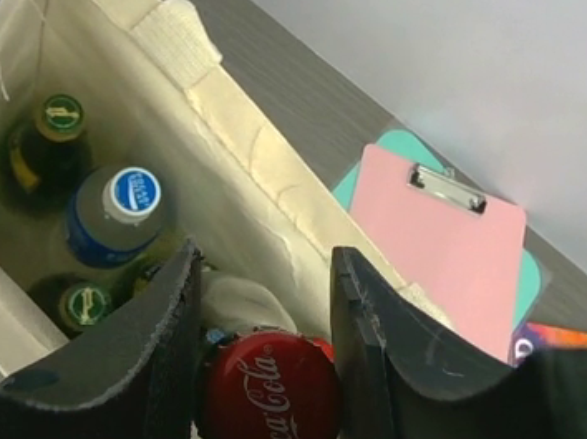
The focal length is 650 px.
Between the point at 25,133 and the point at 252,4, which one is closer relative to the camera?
the point at 25,133

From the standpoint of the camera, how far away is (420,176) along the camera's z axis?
715 mm

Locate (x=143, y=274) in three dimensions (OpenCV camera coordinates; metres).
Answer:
(-0.108, 0.039, 0.470)

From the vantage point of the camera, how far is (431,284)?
695 millimetres

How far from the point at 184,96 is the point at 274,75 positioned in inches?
14.26

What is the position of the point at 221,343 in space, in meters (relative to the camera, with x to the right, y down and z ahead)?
(-0.014, 0.023, 0.124)

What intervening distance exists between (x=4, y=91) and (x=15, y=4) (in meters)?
0.098

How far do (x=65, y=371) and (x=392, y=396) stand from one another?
38 millimetres

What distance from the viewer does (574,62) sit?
54.5 cm

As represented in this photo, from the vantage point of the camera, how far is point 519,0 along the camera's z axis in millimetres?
520

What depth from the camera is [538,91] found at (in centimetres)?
59.3

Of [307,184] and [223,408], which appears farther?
[307,184]

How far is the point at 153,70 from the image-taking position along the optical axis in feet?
1.061

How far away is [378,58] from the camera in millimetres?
662

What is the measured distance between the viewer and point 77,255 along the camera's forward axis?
1.447 ft

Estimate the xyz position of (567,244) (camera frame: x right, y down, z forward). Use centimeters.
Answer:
(32.2, 2.9, 76.7)

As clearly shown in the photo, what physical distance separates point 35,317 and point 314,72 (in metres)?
0.466

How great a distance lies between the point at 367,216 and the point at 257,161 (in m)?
0.370

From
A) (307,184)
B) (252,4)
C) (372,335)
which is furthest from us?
(252,4)

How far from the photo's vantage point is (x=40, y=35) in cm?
39.1

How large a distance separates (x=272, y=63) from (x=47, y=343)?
45.3 cm

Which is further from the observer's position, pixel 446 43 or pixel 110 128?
pixel 446 43

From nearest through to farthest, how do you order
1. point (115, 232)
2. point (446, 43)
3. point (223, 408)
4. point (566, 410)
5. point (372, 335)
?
point (566, 410) → point (372, 335) → point (223, 408) → point (115, 232) → point (446, 43)
